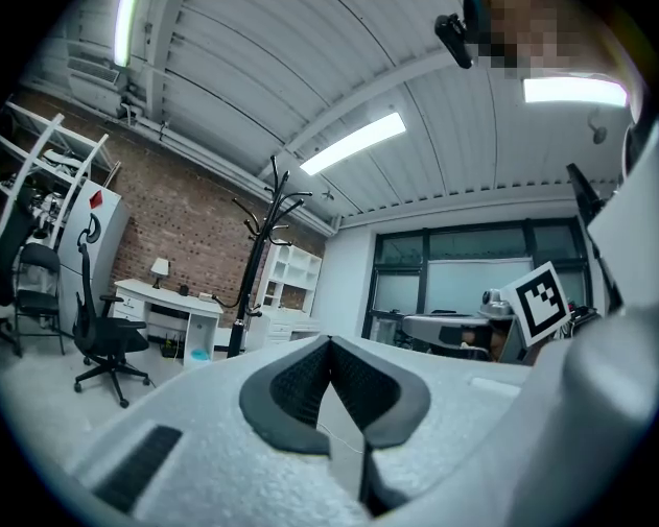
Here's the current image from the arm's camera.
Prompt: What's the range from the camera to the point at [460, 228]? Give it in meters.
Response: 2.2 meters.

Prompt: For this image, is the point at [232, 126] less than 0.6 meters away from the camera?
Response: No.

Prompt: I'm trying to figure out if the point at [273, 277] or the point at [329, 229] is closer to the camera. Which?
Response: The point at [273, 277].

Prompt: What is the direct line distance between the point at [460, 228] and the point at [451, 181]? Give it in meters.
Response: 0.9 meters.

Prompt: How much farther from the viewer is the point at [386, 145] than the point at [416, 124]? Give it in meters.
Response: 0.3 meters.

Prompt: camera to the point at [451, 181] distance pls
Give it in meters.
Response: 1.7 meters.

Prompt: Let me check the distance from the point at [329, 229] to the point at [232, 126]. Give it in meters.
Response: 2.3 meters.

